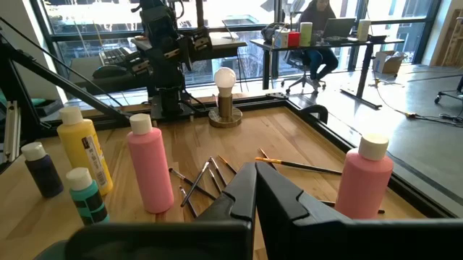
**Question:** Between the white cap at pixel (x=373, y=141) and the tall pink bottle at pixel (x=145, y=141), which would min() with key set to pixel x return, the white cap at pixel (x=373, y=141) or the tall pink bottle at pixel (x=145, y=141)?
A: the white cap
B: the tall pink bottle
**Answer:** B

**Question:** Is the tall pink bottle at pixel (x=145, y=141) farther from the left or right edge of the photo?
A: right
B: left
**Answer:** A

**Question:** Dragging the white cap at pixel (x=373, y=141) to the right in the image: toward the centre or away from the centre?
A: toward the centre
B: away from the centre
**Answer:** B

